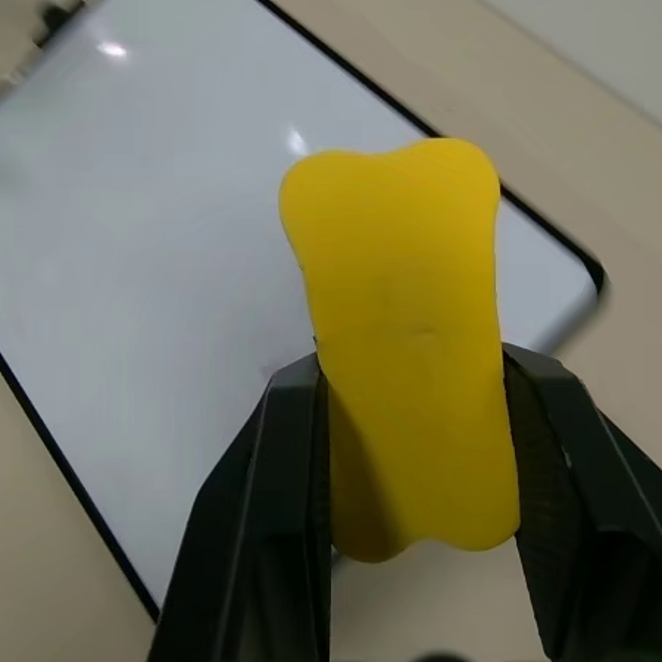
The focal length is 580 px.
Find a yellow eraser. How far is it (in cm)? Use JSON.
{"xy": [399, 349], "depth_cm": 8.6}
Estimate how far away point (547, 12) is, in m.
0.288
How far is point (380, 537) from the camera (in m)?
0.086
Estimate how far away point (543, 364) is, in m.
0.087
